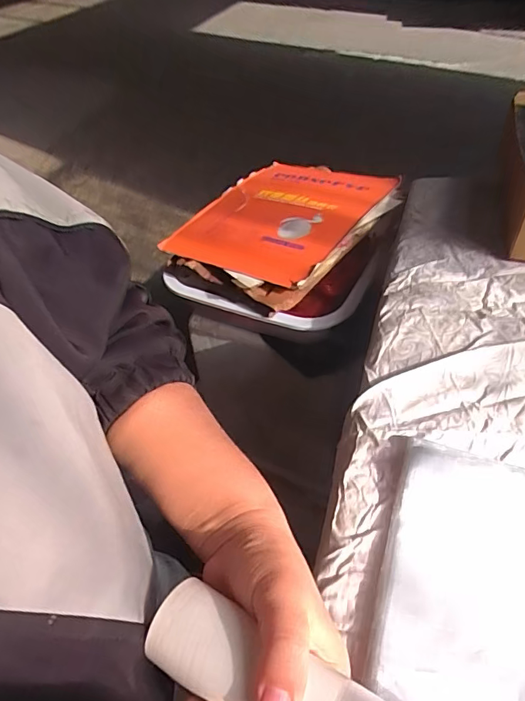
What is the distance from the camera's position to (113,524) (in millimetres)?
204

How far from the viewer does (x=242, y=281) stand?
579 mm

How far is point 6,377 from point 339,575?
0.783ft

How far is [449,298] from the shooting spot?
48.0 cm

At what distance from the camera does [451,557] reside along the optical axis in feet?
0.97

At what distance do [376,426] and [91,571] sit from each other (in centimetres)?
25.7

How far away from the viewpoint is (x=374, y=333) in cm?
47.1

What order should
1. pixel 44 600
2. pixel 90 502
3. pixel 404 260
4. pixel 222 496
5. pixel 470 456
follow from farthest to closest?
1. pixel 404 260
2. pixel 470 456
3. pixel 222 496
4. pixel 90 502
5. pixel 44 600

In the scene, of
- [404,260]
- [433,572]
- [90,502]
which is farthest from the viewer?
[404,260]

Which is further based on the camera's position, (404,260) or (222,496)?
(404,260)

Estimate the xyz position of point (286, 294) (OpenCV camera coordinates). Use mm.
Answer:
(29, -69, 564)

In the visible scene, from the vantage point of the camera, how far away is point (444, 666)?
254 mm

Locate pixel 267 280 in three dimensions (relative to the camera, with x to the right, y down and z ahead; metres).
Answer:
(0.006, -0.087, 0.569)

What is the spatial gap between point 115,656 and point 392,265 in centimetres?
47.8

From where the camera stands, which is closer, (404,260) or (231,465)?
(231,465)

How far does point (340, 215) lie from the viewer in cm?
64.2

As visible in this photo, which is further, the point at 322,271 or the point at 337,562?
the point at 322,271

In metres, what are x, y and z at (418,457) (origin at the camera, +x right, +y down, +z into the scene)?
(0.116, 0.079, 0.340)

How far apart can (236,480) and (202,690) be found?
100 millimetres

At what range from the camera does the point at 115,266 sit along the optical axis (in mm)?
254

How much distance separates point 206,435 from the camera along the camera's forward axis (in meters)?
0.28

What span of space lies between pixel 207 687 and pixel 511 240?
1.649 feet

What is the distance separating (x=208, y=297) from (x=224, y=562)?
0.42 meters
